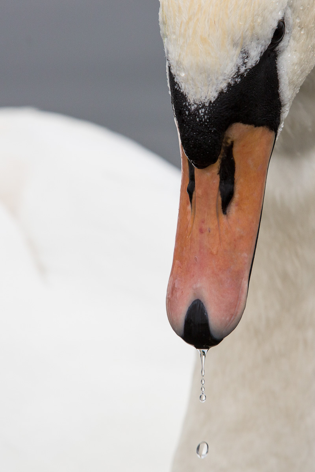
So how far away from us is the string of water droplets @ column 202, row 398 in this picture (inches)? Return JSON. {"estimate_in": 15.4}
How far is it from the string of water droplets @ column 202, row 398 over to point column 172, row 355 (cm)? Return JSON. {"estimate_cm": 11.9}
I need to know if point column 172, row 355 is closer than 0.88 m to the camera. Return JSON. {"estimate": true}
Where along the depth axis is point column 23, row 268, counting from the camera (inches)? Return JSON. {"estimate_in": 21.6}
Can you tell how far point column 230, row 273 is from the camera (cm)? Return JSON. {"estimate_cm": 30.2}
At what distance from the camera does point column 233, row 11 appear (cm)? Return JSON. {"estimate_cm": 27.4}
